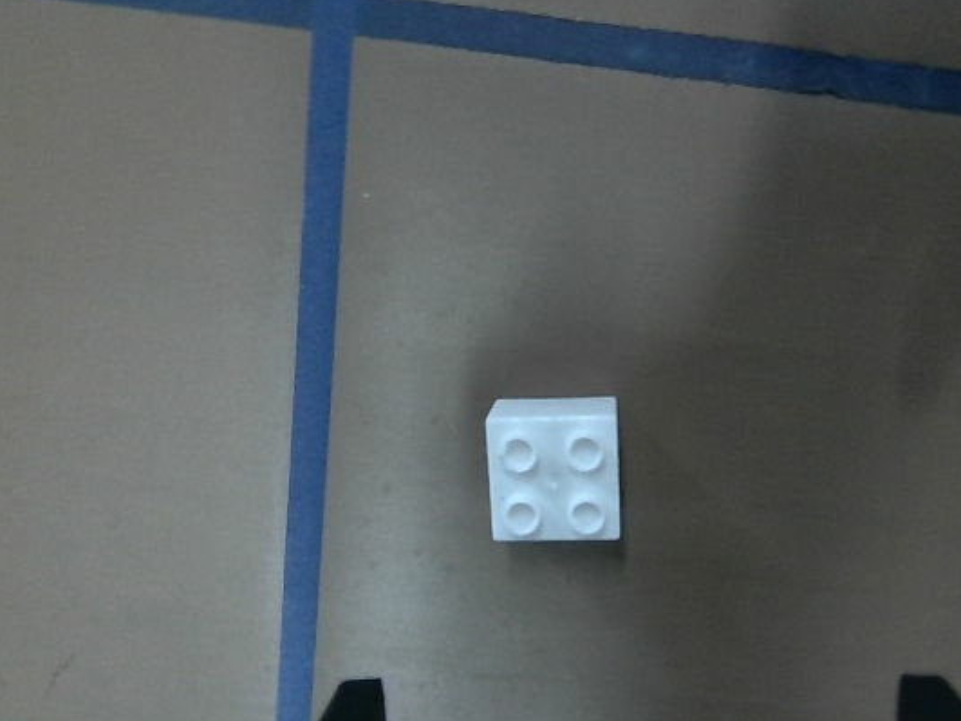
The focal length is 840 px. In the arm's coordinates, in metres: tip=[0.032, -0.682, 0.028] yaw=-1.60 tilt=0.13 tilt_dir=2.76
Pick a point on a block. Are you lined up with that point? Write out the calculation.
Block: at (553, 454)
Spot straight below the gripper: (640, 587)
Gap right in the picture ≈ -0.019 m
Gap up in the picture ≈ 0.035 m
Picture right, in the arm's axes = (cos(yaw), sin(yaw)) = (cos(-1.60), sin(-1.60)) = (-0.029, -1.000)
Picture up, in the arm's axes = (-sin(yaw), cos(yaw)) = (1.000, -0.029)
Move = gap right * picture right + gap up * picture up = -0.019 * (-0.029, -1.000) + 0.035 * (1.000, -0.029) = (0.036, 0.018) m
Goal = tip + move = (0.032, -0.682) + (0.036, 0.018) = (0.068, -0.664) m
Distance to move = sqrt(0.036^2 + 0.018^2) = 0.040 m
Lined up (within 0.02 m)? 0.040 >= 0.02, so no
